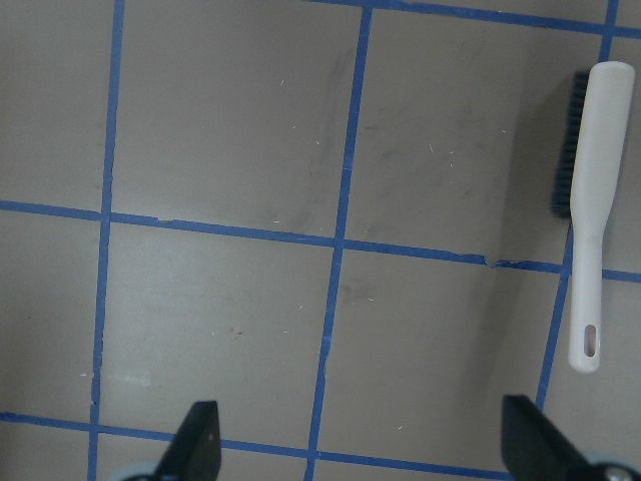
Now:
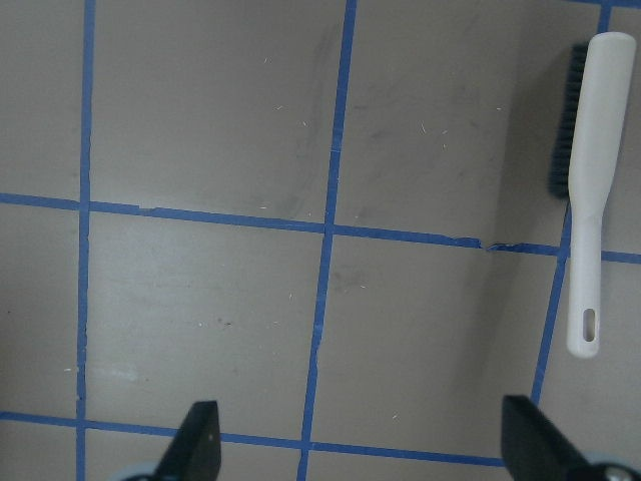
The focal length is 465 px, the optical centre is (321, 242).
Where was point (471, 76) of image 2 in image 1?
[477, 100]
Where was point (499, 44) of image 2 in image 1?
[504, 70]
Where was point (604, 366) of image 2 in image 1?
[605, 382]
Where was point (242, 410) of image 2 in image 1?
[251, 418]
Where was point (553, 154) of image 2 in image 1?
[556, 176]
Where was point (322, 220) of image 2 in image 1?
[332, 235]
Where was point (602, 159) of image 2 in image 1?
[602, 181]
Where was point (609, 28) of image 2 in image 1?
[610, 57]
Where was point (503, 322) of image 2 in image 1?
[506, 336]
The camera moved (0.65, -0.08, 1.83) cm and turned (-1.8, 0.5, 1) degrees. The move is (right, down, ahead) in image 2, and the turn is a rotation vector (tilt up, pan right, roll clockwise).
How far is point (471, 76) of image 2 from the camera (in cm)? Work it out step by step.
Same point in image 1: (477, 100)
Lens distortion: small
Without the rotation = (477, 100) rotated by (1.8, -0.5, -1) degrees = (471, 82)
Shift in y = 82 - 76 = 6 px, too small to triangulate
Depth by eye: about 43.8 cm
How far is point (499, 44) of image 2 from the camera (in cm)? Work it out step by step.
Same point in image 1: (504, 70)
Lens distortion: small
Without the rotation = (504, 70) rotated by (1.8, -0.5, -1) degrees = (498, 51)
Shift in y = 51 - 44 = 7 px, too small to triangulate
Depth by eye: about 43.2 cm
